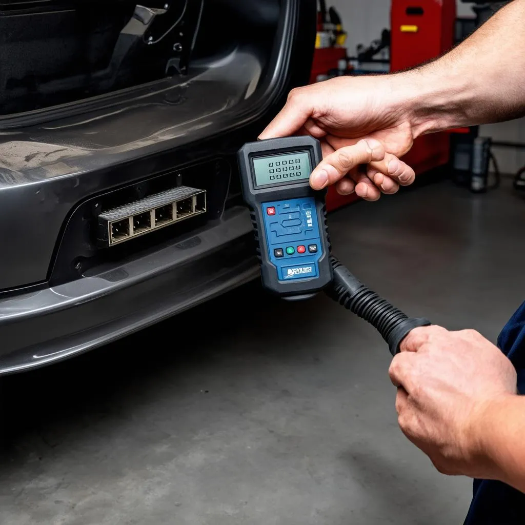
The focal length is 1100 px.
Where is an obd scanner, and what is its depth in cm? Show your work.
Position in the image: (305, 234)
Edges: (245, 144), (392, 354)
Apparent span = sqrt((392 - 245)**2 + (354 - 144)**2) = 256 px
Real span ~ 27.6 cm
Depth = focal length * real span / apparent span = 1100 * 27.6 / 256 = 118.6 cm
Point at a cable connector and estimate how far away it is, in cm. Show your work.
Position in the image: (371, 307)
Edges: (330, 259), (406, 335)
Apparent span = sqrt((406 - 330)**2 + (335 - 259)**2) = 107 px
Real span ~ 10.8 cm
Depth = focal length * real span / apparent span = 1100 * 10.8 / 107 = 111.0 cm
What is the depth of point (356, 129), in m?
1.28
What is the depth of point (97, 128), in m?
1.37
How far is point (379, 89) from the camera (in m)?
1.24
